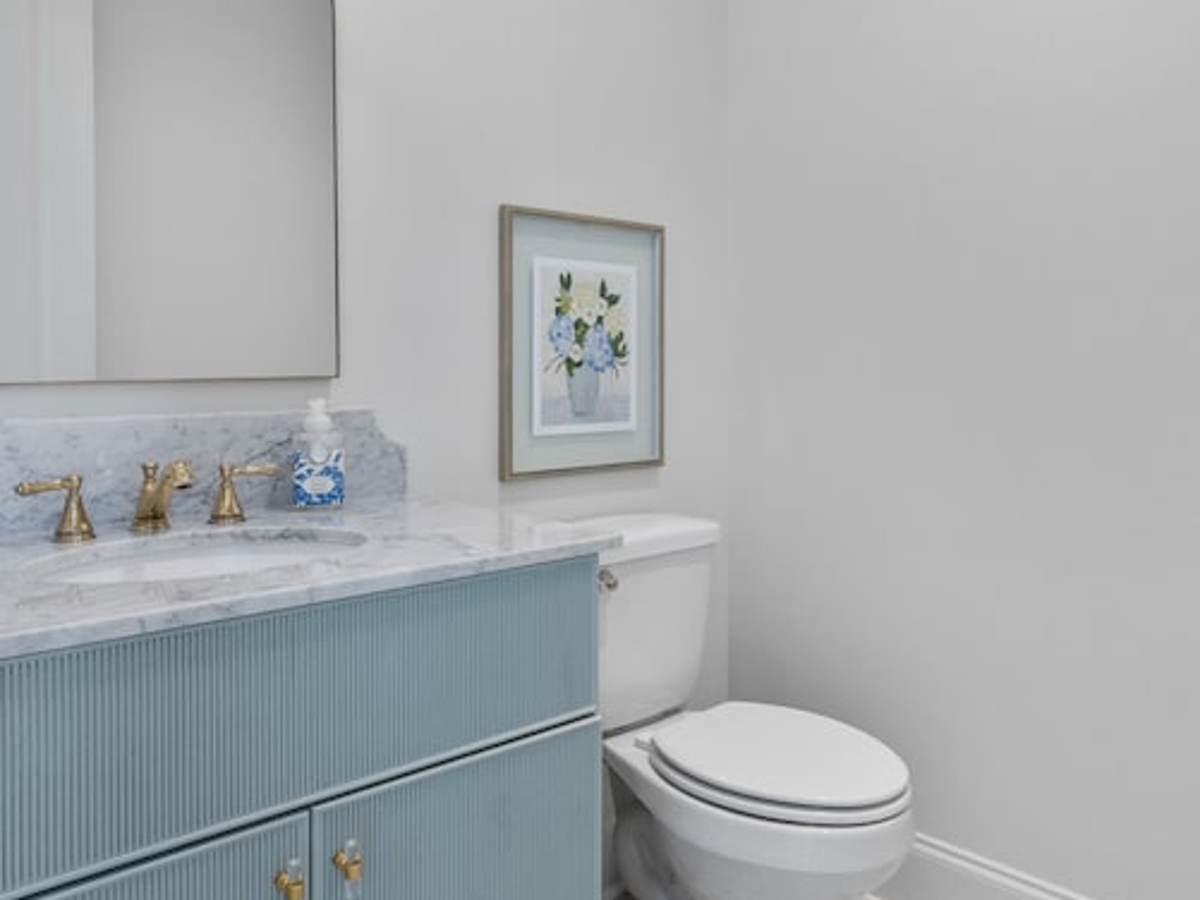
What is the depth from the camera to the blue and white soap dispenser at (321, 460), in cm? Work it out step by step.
Edges: (318, 398), (318, 509)
Actual span across the line of sight ≈ 17.1 cm
Span in the image = 509 - 398 = 111 px
Focal length ≈ 1010 px
Depth = focal length · actual span / span in the image = 1010 · 17.1 / 111 = 155.6 cm
